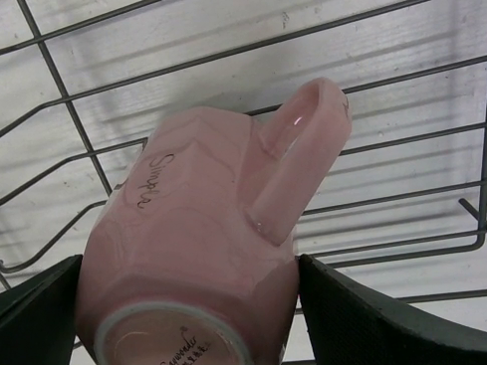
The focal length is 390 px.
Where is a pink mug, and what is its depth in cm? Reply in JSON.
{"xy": [188, 288], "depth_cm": 10.1}
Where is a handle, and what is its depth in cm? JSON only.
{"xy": [306, 134], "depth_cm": 12.4}
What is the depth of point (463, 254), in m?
0.24
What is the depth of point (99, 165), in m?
0.23
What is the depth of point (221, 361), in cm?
11.2
